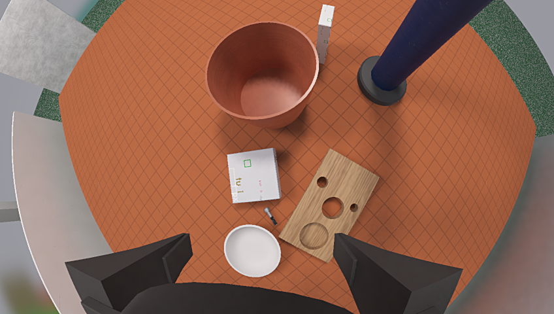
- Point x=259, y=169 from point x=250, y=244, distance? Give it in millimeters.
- 128 millimeters.
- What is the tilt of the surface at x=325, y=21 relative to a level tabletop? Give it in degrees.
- 1 degree.
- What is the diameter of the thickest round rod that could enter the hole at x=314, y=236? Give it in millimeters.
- 44 millimeters.
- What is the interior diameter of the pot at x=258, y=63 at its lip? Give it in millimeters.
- 131 millimeters.
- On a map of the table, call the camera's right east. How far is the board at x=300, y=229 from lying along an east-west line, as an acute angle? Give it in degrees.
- 60 degrees.
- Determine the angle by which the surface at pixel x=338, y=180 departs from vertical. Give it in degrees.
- 90 degrees.
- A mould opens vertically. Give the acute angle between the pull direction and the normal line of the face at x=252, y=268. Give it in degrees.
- 44 degrees.
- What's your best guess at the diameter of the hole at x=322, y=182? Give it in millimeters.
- 17 millimeters.
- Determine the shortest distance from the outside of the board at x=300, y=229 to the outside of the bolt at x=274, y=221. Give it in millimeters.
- 11 millimeters.
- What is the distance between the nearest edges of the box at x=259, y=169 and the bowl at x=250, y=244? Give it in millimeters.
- 36 millimeters.
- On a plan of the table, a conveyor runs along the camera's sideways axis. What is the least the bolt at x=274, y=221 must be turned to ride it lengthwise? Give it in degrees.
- 58 degrees.
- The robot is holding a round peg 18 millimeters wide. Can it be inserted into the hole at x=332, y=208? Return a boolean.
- True
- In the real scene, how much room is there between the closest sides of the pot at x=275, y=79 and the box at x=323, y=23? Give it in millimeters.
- 31 millimeters.
